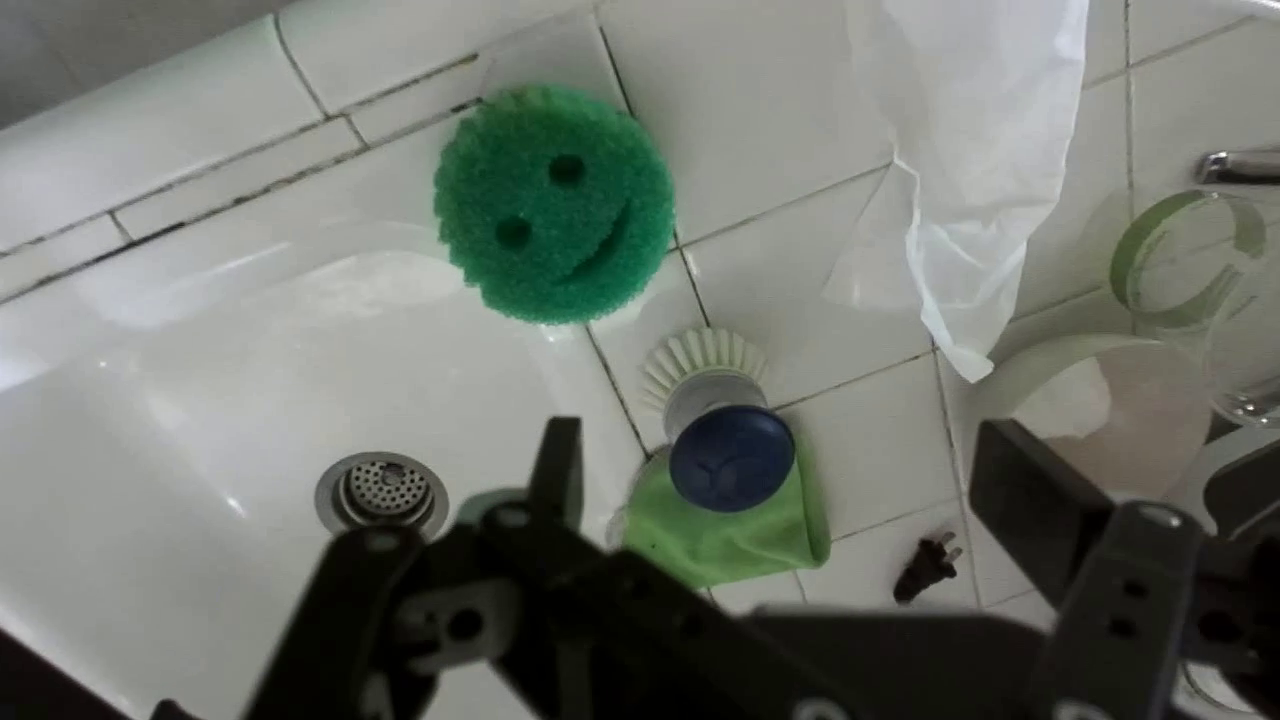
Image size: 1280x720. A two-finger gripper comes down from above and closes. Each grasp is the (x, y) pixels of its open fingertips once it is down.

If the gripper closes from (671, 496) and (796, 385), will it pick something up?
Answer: Yes

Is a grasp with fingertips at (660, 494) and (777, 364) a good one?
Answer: Yes

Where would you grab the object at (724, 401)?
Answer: [[641, 456], [801, 399]]

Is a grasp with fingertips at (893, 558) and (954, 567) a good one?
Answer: Yes

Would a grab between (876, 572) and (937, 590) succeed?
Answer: Yes

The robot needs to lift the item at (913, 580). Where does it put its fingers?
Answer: [[894, 546], [958, 566]]

